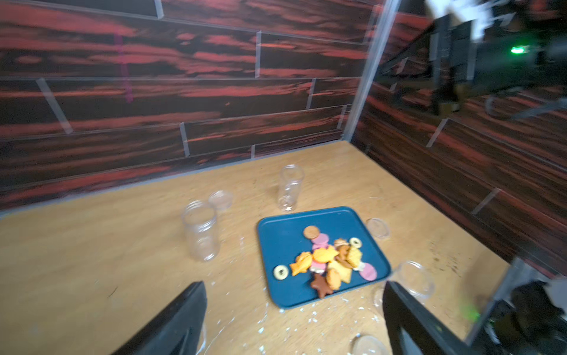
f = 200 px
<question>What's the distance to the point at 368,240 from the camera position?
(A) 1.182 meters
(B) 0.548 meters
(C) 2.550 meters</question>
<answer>B</answer>
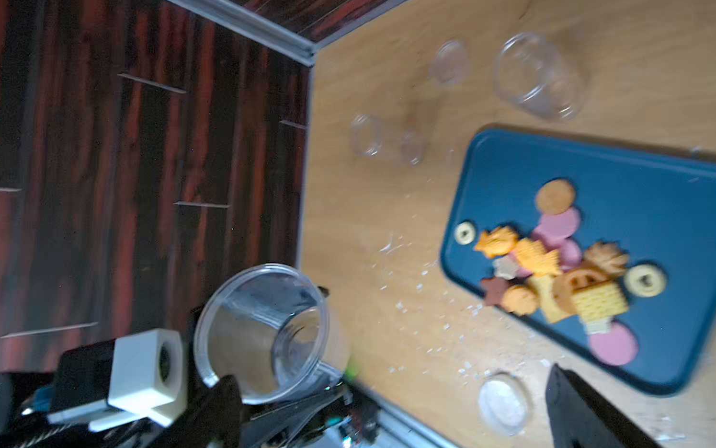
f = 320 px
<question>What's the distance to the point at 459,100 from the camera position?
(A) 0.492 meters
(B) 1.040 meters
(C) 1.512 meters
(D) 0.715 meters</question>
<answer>A</answer>
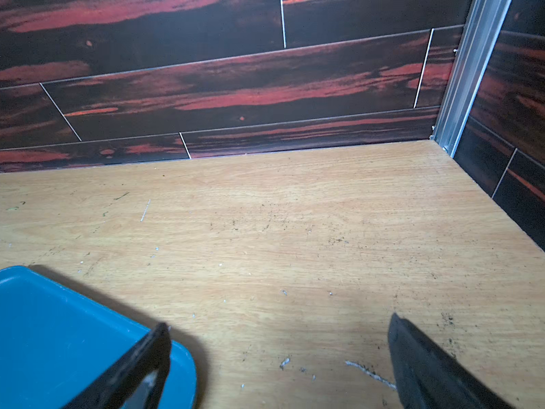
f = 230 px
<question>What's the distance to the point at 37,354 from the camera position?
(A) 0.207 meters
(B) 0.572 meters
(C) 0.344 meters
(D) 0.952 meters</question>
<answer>A</answer>
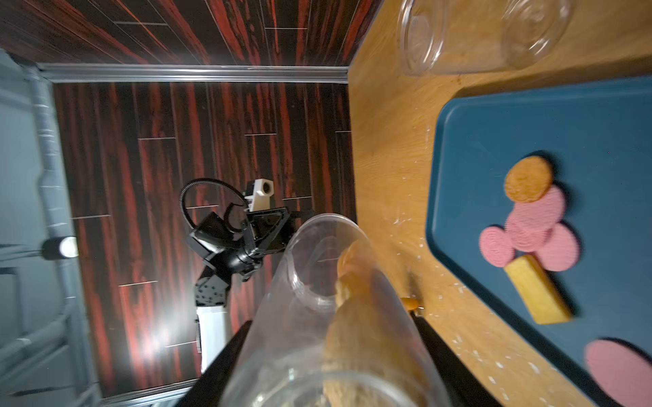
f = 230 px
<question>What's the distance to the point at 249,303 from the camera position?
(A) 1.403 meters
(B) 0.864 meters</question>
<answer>B</answer>
